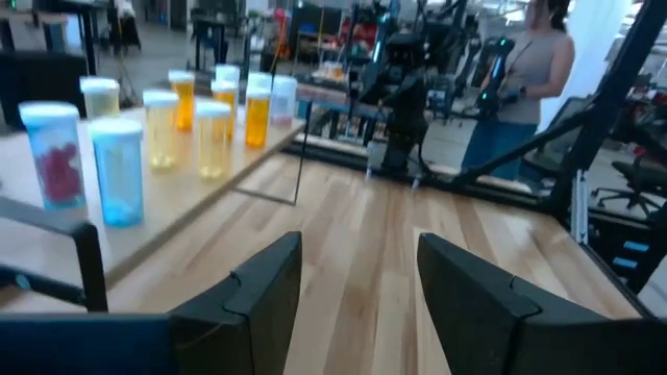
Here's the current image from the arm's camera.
The depth of the point at <304, 297> is 0.38 m.
The depth of the point at <187, 66> is 5.05 m.
The depth of the point at <168, 157> is 0.29 m.
The depth of the point at <396, 81> is 0.62 m.
The depth of the point at <385, 174> is 0.75 m.
The depth of the point at <512, 234> is 0.61 m.
The point at <64, 27> is at a depth of 3.29 m.
Measured in 3D, the distance from the point at <168, 157> to the point at <187, 66> is 5.53 m.
